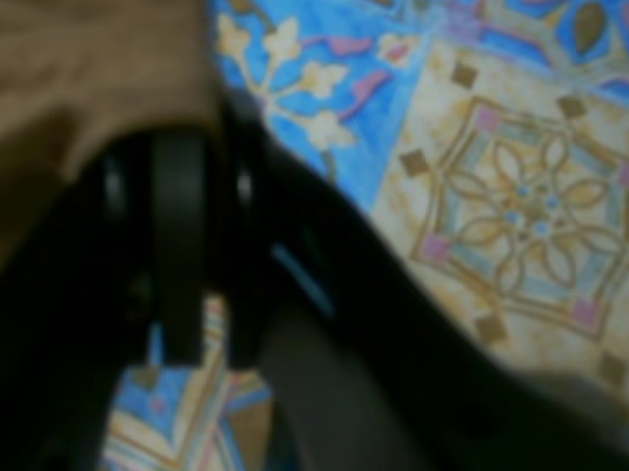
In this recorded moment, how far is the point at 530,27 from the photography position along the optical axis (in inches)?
8.66

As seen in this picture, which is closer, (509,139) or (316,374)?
(316,374)

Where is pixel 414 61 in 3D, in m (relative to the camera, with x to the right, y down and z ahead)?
(0.031, -0.056, 0.213)

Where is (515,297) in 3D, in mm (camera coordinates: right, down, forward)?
(56, 17, 200)

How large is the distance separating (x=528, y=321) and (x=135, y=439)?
0.381 feet

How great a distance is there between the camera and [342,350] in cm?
7.1

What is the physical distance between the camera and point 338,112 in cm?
20.6

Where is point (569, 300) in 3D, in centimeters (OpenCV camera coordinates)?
(7.1, 1.8, 20.2)

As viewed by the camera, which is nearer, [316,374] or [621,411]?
[316,374]

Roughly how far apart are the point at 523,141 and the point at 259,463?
0.124m

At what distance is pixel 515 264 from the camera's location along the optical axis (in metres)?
0.202

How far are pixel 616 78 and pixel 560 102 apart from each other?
0.067ft

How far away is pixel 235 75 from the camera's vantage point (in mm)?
205

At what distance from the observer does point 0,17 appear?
163 millimetres

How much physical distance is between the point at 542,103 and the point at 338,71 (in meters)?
0.064

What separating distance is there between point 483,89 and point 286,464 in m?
0.128

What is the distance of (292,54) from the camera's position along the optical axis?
20.8 cm

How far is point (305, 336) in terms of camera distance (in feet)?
0.262

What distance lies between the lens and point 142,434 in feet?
0.593

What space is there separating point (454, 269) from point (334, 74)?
0.232 feet
